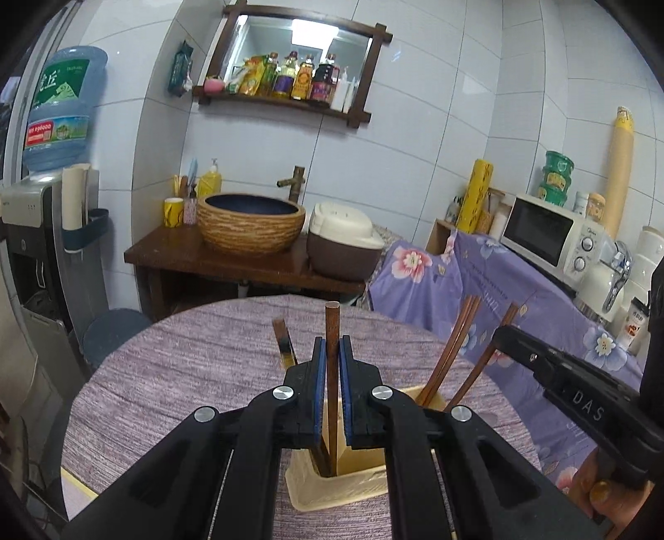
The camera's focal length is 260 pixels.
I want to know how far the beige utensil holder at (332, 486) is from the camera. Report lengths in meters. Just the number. 0.143
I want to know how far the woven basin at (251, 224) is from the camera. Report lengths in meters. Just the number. 0.682
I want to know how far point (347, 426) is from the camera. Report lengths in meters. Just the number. 0.070
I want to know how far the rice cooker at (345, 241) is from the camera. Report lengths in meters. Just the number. 0.690
